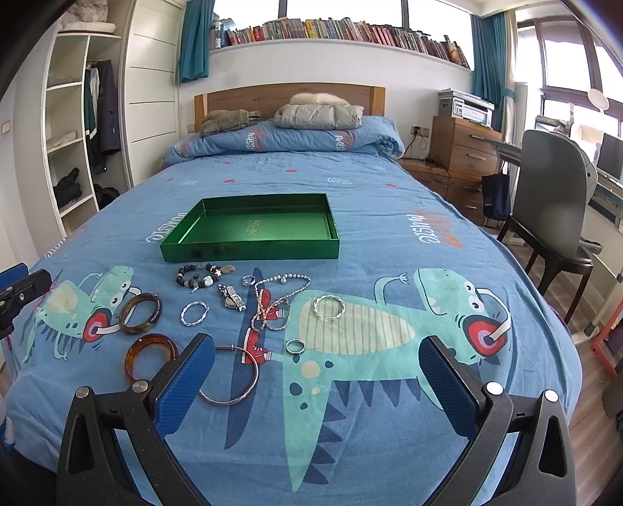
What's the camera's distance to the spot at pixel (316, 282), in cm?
about 32.8 cm
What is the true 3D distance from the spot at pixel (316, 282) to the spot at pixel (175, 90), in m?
about 2.288 m
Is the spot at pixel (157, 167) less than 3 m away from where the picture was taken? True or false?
true
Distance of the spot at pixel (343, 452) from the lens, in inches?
about 6.3 in
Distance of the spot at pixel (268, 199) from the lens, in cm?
about 52.9 cm
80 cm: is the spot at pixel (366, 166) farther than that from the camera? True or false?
true
